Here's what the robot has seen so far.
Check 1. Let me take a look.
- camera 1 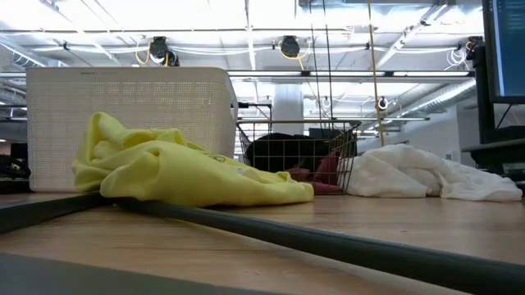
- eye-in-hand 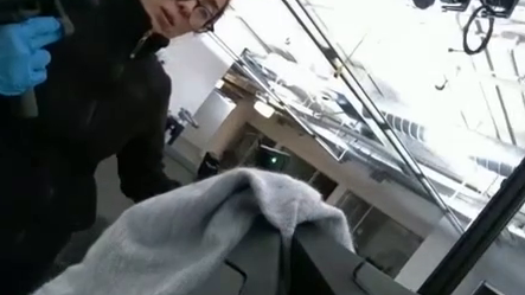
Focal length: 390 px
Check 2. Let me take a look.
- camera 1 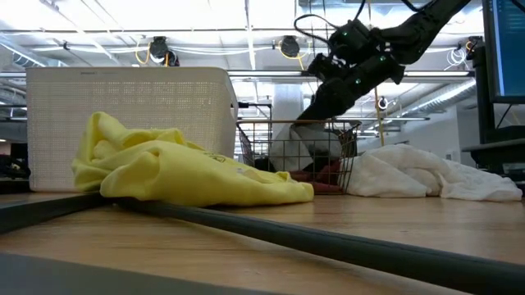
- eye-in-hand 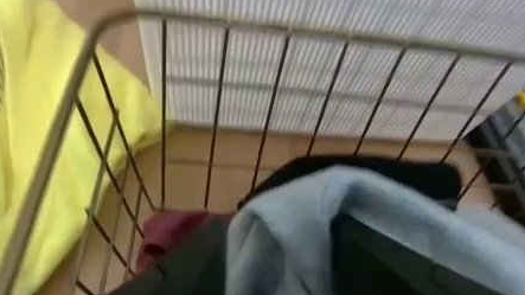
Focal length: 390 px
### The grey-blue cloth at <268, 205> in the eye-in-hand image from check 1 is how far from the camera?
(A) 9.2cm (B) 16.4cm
(A)

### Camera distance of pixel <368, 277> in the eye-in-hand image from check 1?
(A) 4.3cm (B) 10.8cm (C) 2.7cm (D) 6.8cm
(D)

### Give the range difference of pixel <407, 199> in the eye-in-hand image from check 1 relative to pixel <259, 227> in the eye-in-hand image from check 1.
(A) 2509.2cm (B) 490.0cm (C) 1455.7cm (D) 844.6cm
(B)

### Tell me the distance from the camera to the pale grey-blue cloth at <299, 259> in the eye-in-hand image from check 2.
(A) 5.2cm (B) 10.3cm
(B)

